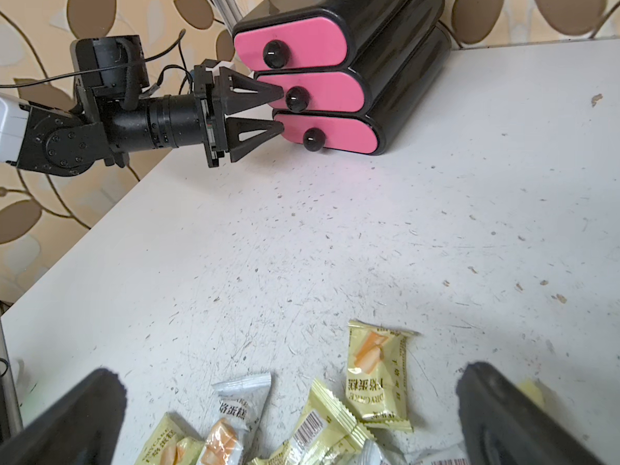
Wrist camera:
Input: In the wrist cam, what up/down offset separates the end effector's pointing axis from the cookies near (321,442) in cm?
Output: 16.2 down
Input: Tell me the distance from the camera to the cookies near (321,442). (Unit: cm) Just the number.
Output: 23.9
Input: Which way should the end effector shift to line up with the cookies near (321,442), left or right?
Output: right
